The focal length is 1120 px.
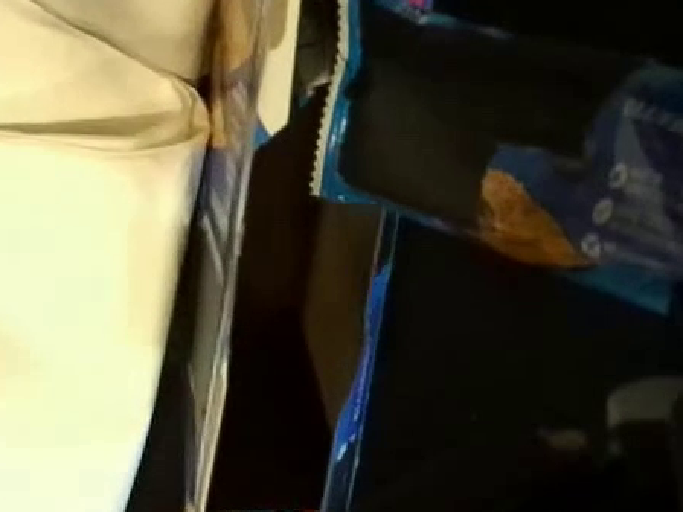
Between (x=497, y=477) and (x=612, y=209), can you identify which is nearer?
(x=497, y=477)

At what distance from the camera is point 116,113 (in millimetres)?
382

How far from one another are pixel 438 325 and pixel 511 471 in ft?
1.15

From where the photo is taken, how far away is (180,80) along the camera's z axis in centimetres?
38.8

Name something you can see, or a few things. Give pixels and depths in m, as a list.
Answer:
- granola bar (580, 140): 0.166 m
- box (354, 400): 0.275 m

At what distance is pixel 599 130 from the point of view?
0.16 m

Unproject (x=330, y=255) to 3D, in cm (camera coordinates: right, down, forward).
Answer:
(-0.2, 0.0, 26.4)

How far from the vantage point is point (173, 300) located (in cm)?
39.5

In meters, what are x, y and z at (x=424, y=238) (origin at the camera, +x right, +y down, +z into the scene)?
(0.034, -0.007, 0.451)

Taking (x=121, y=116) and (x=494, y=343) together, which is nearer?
(x=121, y=116)

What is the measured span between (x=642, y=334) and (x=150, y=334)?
0.705 feet

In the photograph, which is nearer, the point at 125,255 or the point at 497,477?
the point at 497,477

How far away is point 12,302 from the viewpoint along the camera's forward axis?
38.6 cm

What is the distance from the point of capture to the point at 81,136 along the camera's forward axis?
38.2 cm

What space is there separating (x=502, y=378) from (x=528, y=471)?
0.37 m

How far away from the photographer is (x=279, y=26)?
9.51 inches

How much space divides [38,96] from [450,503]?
296 mm

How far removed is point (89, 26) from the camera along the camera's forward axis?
377 mm
